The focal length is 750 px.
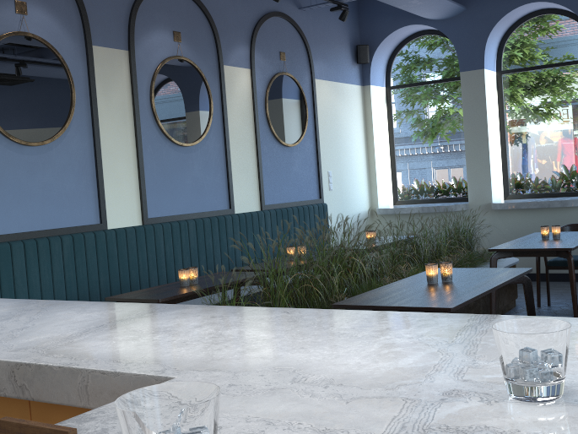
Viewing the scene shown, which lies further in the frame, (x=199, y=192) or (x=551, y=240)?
(x=199, y=192)

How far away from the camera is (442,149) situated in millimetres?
10180

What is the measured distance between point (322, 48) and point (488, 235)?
3.16 metres

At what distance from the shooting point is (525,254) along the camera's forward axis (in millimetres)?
6203

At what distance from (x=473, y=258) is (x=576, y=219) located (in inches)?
92.9

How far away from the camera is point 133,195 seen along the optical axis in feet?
21.6

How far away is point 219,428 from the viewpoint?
3.42ft

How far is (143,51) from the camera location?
675 cm

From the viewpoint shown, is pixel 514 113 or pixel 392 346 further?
pixel 514 113

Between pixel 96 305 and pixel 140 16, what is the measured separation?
4.93 m

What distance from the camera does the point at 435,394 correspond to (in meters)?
1.11

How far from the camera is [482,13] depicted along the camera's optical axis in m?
9.22

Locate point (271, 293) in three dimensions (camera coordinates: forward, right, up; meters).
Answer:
(4.70, -0.11, -0.48)

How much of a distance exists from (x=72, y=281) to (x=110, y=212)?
0.72 m

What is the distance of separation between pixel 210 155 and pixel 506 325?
6509 millimetres

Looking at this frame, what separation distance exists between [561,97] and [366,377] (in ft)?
29.0

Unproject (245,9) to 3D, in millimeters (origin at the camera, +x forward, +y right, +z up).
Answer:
(8037, -469, 2224)

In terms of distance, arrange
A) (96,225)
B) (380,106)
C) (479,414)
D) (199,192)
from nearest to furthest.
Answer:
(479,414) < (96,225) < (199,192) < (380,106)

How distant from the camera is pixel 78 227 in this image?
6.05m

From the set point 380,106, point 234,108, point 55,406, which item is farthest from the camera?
point 380,106

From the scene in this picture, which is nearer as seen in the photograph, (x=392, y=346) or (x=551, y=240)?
(x=392, y=346)

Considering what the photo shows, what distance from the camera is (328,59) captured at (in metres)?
9.47

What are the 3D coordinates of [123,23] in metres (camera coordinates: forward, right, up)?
(6.56, -1.44, 1.69)
